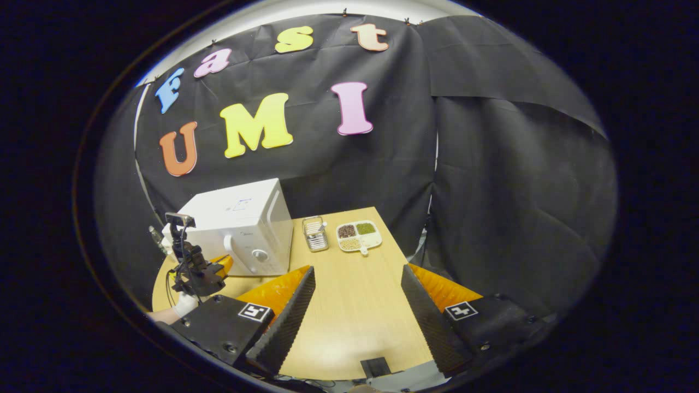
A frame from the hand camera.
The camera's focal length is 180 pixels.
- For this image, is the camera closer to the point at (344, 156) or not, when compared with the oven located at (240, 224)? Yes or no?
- no
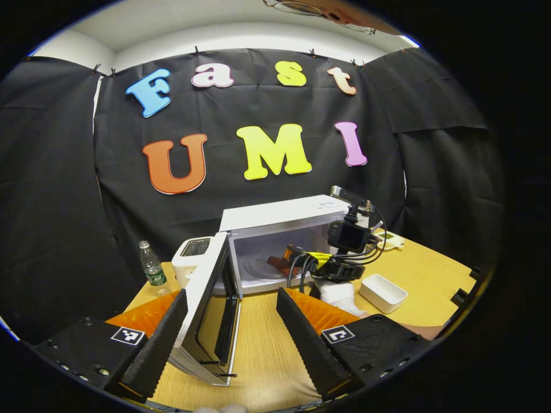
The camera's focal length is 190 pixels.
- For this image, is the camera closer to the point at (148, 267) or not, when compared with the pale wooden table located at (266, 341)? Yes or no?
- no
